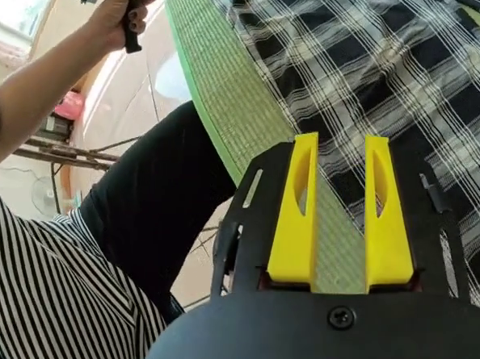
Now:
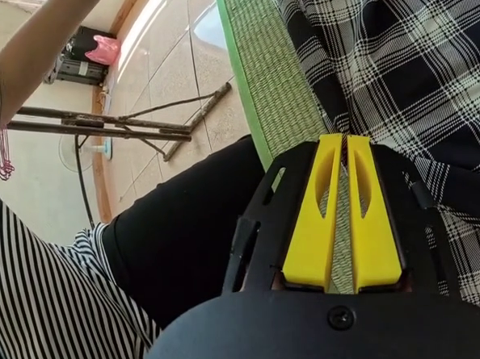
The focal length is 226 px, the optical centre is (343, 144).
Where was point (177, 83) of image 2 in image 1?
[141, 132]
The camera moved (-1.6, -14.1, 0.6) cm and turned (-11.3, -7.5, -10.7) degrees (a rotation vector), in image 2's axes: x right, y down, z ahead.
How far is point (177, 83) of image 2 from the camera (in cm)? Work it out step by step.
In image 1: (141, 132)
Lens distortion: too large to triangulate
Depth ≈ 121.8 cm
